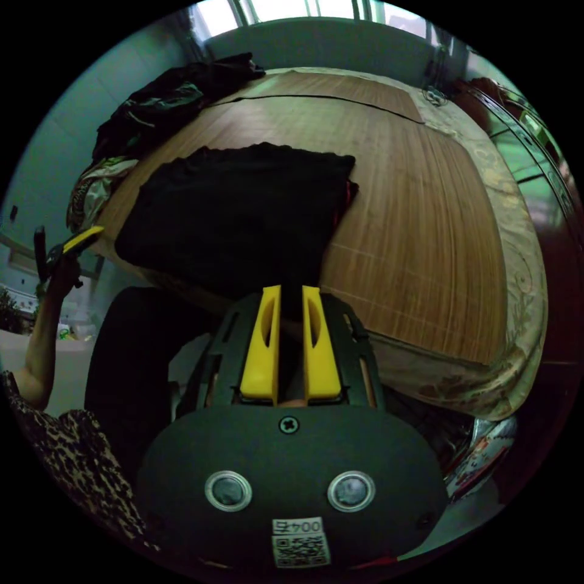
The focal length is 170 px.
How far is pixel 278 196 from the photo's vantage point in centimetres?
22.1

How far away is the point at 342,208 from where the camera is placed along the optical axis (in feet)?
0.72

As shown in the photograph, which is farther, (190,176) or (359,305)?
(190,176)

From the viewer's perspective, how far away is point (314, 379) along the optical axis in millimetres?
64

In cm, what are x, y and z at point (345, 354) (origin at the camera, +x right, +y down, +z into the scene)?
(2.4, 2.6, 7.3)

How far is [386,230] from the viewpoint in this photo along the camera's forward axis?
0.21m

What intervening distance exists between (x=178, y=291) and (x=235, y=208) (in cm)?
19.4

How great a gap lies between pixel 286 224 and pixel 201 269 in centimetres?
13.2

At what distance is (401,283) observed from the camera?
0.20 m

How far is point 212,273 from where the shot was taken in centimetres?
21.0

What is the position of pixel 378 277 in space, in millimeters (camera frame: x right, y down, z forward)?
(110, -25, 200)

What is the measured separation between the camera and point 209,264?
0.21m

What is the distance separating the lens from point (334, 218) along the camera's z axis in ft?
0.70

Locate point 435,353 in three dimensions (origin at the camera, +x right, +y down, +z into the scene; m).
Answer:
(0.195, 0.076, 0.174)

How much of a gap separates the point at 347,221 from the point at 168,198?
330mm

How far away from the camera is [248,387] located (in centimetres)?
6.0

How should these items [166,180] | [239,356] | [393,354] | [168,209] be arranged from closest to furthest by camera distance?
[239,356]
[393,354]
[168,209]
[166,180]

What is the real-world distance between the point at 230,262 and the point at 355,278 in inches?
6.33

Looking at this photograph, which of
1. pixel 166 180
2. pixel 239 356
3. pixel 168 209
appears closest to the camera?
pixel 239 356

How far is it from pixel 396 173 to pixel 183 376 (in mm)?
861

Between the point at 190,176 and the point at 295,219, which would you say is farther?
the point at 190,176

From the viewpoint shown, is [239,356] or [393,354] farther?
[393,354]

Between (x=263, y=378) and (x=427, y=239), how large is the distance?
288 millimetres
